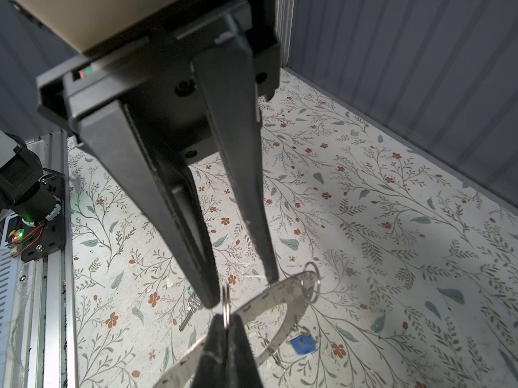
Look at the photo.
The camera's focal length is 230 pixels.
Prompt: In which lateral direction, left or right, does the silver key at 193,306 sit relative to the gripper? Answer in a sentence.
Response: To reach the silver key at 193,306, the hand has to go left.

Prompt: find the forward offset of the silver key at 193,306 from the fingertips along the approach axis
[millimeters] Answer in a sentence.
Response: Depth-wise, along the approach, the silver key at 193,306 lies in front of the fingers by 173 mm.

